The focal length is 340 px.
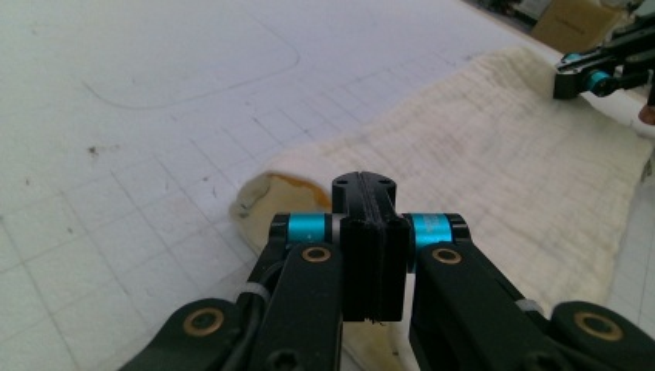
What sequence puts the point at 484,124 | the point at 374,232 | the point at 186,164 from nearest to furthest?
the point at 374,232, the point at 186,164, the point at 484,124

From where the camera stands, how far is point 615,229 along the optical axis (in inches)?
8.35

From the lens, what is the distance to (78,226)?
0.425 feet

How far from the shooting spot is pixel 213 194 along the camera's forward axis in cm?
15.5

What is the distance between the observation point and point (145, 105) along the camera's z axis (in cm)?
18.3

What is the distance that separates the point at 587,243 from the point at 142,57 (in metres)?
0.294

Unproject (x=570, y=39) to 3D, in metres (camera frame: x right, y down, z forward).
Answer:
(1.807, -1.087, 2.472)

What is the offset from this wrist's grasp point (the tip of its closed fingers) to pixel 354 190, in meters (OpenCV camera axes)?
(-0.002, -0.006, -0.015)

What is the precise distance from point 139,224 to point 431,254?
118 mm

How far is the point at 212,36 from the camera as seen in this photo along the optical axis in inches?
9.74

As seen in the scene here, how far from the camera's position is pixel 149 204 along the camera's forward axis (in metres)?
0.143

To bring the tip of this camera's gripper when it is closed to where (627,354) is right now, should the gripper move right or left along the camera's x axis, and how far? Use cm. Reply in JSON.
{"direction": "right", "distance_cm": 3.4}

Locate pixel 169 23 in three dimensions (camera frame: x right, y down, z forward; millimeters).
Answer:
(-117, -119, 245)

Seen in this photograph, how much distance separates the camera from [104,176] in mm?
147

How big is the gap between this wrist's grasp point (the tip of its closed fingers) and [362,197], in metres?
0.018

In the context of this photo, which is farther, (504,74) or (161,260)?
(504,74)

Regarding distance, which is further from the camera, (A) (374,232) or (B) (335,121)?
(B) (335,121)

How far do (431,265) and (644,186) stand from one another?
0.293 m

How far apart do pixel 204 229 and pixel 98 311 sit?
1.81 inches

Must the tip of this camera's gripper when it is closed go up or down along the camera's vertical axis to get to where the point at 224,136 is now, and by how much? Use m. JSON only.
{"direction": "up", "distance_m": 0.034}

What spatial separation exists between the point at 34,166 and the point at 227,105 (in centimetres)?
9.5

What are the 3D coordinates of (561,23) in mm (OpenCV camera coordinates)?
(1748, -1209, 2487)

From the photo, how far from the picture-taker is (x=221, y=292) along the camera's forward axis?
0.127 m

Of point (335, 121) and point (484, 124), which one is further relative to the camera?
point (484, 124)

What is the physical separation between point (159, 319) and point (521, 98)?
1.037 feet

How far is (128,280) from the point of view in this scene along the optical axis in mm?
121

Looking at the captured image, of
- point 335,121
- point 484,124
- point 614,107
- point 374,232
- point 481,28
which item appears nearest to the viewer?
point 374,232
